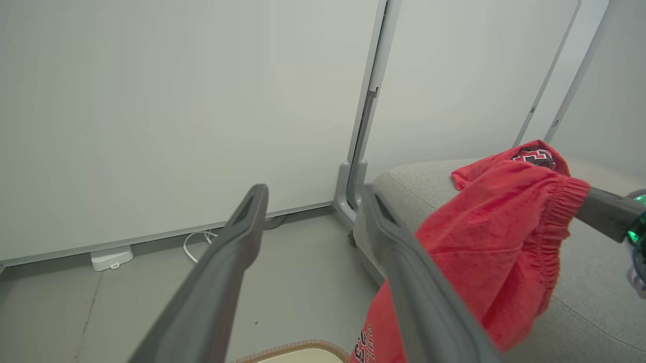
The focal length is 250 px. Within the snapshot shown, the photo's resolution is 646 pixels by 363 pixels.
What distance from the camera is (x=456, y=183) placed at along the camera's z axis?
521mm

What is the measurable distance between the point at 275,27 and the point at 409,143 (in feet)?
2.13

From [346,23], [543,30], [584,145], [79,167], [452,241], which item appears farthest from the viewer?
[584,145]

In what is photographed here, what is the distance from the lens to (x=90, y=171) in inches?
20.83

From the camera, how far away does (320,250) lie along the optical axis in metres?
0.80

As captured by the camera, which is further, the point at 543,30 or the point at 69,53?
the point at 543,30

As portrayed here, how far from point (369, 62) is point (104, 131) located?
27.13 inches

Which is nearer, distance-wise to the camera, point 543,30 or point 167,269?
point 167,269

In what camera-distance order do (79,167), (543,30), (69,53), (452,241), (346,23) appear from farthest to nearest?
(543,30), (346,23), (79,167), (69,53), (452,241)

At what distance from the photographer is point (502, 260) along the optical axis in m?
0.16

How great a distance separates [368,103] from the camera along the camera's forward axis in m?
0.81

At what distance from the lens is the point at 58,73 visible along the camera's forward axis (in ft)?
1.42

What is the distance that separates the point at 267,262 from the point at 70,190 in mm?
504

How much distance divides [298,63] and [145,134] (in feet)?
1.32

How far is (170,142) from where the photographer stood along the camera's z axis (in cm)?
58.1

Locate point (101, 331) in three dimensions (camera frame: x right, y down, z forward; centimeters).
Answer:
(-47.2, 33.9, 49.6)

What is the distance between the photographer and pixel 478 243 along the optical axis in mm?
173

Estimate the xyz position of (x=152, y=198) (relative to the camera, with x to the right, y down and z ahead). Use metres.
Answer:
(-0.434, 0.065, 0.621)

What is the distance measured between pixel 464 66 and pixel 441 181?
61.9cm

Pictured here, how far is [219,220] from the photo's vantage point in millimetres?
740

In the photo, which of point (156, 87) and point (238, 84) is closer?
point (156, 87)

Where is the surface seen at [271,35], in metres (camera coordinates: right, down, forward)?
(-0.120, -0.327, 0.579)

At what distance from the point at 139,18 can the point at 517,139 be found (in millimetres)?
1714
